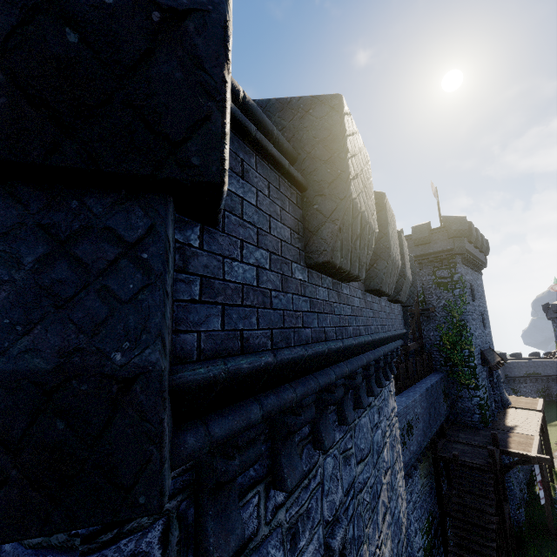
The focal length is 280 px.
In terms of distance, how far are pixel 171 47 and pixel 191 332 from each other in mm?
1228

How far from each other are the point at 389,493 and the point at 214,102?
8.81 meters

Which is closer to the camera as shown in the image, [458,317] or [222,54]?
[222,54]

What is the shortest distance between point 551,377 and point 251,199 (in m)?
69.8

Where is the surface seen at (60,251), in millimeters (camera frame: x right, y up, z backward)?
(-854, 104, -1091)

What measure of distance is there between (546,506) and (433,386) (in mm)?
10426

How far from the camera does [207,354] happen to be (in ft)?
4.98

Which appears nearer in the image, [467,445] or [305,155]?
[305,155]

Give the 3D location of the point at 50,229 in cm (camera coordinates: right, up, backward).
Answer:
(-90, 19, -110)

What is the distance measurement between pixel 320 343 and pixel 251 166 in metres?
1.81

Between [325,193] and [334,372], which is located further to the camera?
[334,372]

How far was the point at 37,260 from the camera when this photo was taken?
107 cm

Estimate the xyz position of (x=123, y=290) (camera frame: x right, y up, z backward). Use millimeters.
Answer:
(-626, -47, -1123)

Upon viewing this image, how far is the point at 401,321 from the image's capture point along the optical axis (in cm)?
915

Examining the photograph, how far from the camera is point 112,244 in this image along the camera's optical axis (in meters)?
1.14

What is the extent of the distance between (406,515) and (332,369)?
27.9 ft

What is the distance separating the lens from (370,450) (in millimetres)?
5836

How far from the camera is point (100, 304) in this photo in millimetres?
1093

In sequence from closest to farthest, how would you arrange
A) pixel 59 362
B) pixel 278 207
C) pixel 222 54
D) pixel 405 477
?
pixel 59 362
pixel 222 54
pixel 278 207
pixel 405 477

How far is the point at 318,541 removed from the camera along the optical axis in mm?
3391

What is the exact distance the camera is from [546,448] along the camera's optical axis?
24422 mm

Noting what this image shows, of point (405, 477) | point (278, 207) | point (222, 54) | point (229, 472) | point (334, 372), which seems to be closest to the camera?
point (222, 54)

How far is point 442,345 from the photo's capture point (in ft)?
78.2
